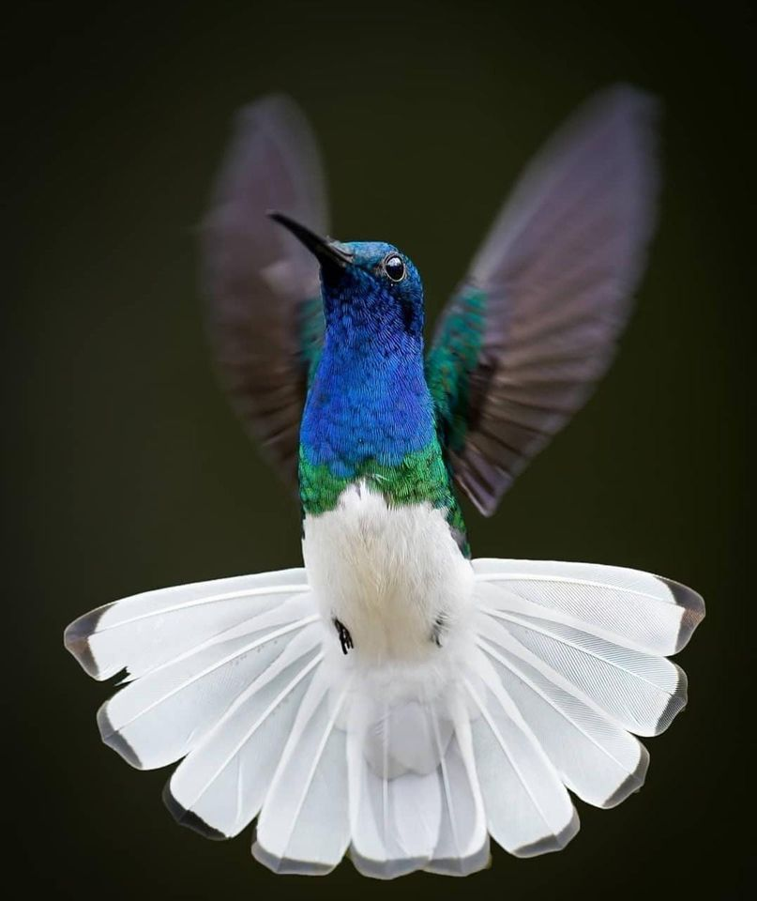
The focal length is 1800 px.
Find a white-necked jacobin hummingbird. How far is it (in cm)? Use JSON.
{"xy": [392, 576], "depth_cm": 22.2}
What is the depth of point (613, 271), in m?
0.227
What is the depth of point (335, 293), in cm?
21.7
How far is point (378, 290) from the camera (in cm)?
21.8
